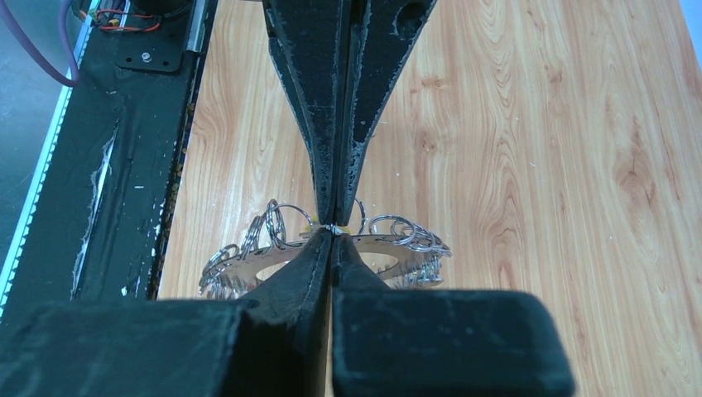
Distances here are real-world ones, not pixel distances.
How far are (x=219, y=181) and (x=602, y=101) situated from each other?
0.515 m

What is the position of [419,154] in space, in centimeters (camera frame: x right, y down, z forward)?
(8.6, -5.0, 42.3)

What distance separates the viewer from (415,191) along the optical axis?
0.408m

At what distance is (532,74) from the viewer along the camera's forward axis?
485mm

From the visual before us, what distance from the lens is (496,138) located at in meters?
0.445

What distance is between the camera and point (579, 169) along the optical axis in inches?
17.61

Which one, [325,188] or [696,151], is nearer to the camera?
[325,188]

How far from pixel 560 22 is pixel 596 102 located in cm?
13.8

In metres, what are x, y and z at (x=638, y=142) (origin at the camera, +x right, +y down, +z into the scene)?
(0.392, -0.073, 0.473)

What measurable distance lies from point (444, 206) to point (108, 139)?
0.375 metres

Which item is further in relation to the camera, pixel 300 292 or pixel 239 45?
pixel 239 45

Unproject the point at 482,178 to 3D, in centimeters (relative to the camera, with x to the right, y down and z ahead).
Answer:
(16.1, -2.2, 42.5)

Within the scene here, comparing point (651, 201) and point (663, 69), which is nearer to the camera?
point (651, 201)

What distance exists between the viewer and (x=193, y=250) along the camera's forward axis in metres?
0.355

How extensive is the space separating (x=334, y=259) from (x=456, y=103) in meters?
0.395

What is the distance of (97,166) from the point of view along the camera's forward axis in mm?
364

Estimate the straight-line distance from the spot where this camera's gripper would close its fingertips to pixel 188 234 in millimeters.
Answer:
262

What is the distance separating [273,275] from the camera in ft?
0.319

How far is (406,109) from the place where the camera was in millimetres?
440

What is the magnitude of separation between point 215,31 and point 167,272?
0.969ft

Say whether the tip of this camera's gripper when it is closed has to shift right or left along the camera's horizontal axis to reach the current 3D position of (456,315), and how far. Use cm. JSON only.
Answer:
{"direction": "right", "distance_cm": 1.6}

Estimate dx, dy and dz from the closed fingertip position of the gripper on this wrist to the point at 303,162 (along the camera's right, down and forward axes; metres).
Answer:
(-0.044, -0.056, 0.251)

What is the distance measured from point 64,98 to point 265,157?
0.741 feet

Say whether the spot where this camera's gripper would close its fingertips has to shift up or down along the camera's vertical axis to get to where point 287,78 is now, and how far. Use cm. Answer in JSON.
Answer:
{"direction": "up", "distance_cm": 6.4}

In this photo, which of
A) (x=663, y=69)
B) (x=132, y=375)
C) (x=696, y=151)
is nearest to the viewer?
(x=132, y=375)

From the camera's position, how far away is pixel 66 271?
331mm

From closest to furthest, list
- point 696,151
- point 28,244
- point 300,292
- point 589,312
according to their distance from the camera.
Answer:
point 300,292 → point 28,244 → point 589,312 → point 696,151
